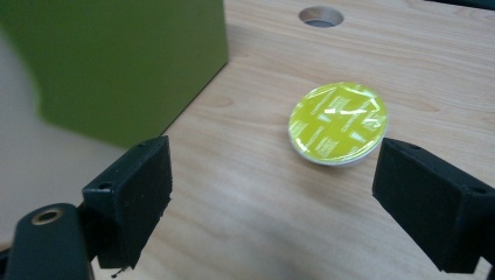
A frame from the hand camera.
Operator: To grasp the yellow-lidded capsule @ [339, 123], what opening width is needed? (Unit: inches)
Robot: I'd say 2.3 inches.
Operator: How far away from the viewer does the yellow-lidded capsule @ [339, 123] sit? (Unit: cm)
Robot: The camera is 15.9 centimeters from the yellow-lidded capsule @ [339, 123].
